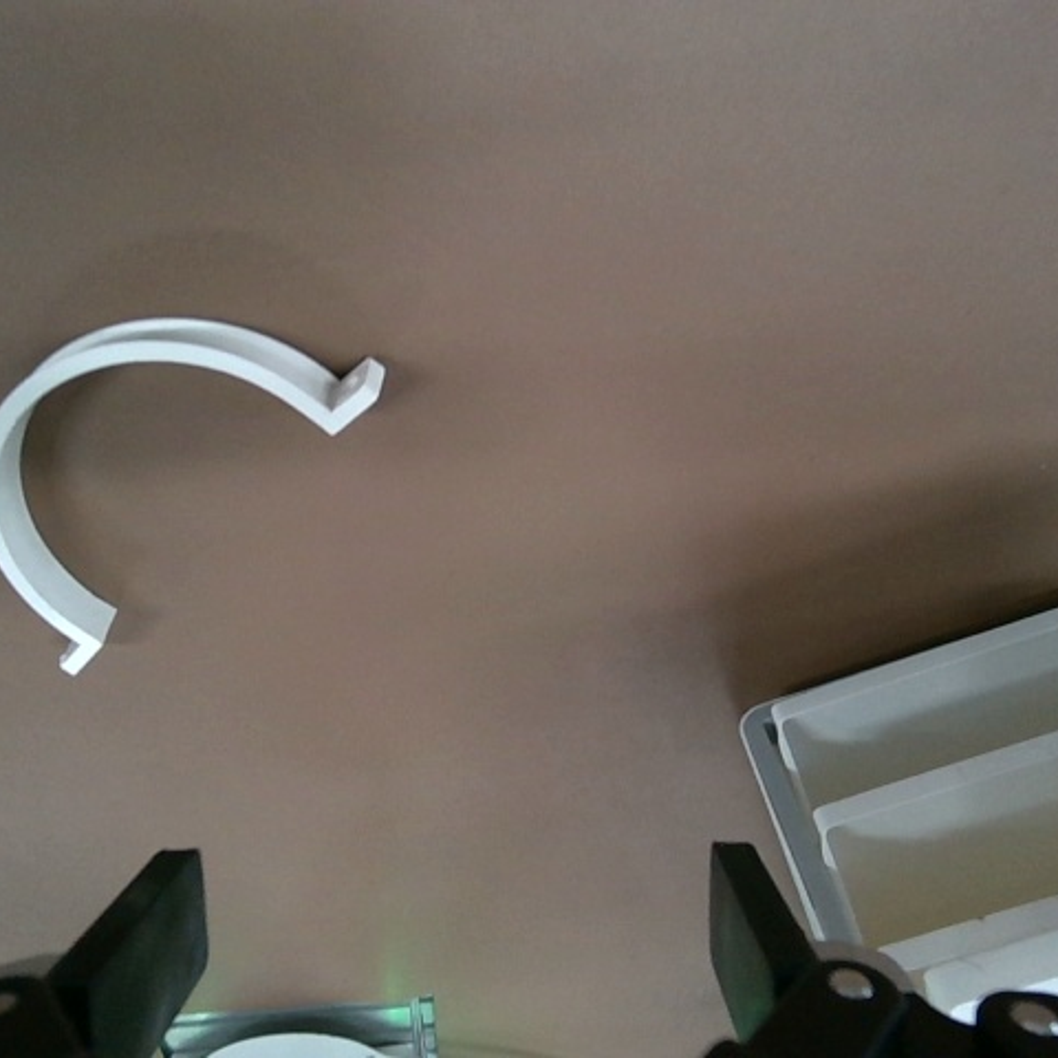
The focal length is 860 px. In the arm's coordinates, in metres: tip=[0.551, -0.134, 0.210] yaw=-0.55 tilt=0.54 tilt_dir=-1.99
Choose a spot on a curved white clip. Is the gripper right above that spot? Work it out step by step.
Curved white clip: at (1, 468)
Spot straight below the gripper: (440, 381)
Error right in the image ≈ -0.172 m
Error up in the image ≈ -0.018 m
Image right, in the arm's axes = (cos(yaw), sin(yaw)) = (cos(-0.55), sin(-0.55)) = (0.853, -0.523)
Image up, in the arm's axes = (-sin(yaw), cos(yaw)) = (0.523, 0.853)
Move = error right × image right + error up × image up = -0.172 × (0.853, -0.523) + (-0.018) × (0.523, 0.853) = (-0.156, 0.075) m
New position = tip + move = (0.551, -0.134) + (-0.156, 0.075) = (0.395, -0.059) m
Distance to move = √((-0.156)² + 0.075²) = 0.173 m
Lined up (within 0.02 m)? 0.173 ≥ 0.02, so no
